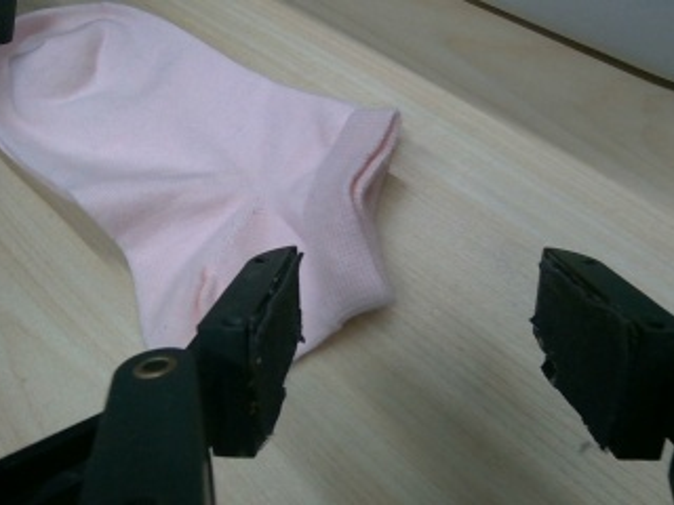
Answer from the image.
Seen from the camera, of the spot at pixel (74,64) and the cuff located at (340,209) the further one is the spot at pixel (74,64).
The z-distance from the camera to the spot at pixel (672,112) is 14 cm.
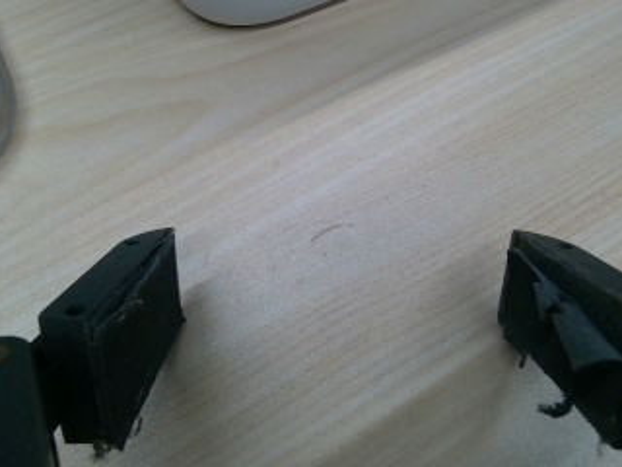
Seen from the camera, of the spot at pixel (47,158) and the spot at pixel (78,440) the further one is the spot at pixel (47,158).
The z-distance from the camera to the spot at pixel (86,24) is 15 cm.
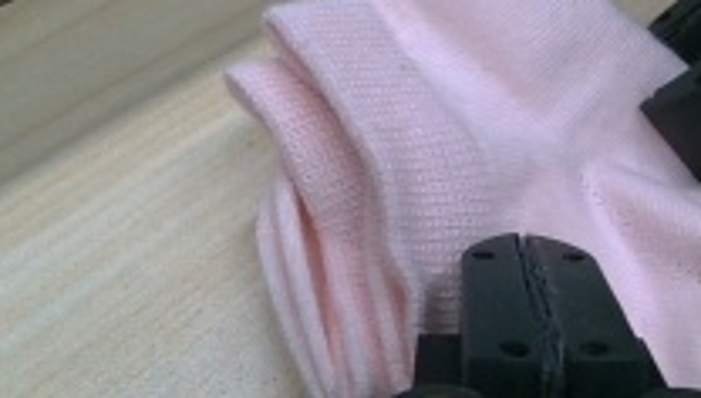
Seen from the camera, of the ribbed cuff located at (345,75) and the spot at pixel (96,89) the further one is the spot at pixel (96,89).
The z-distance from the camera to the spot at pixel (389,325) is 9 cm.
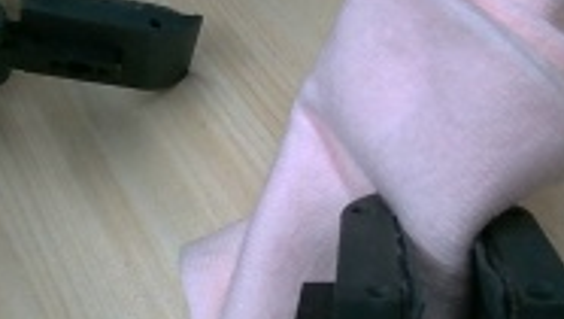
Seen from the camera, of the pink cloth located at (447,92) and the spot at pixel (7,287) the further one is the spot at pixel (7,287).
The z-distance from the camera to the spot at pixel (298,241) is 10 cm.
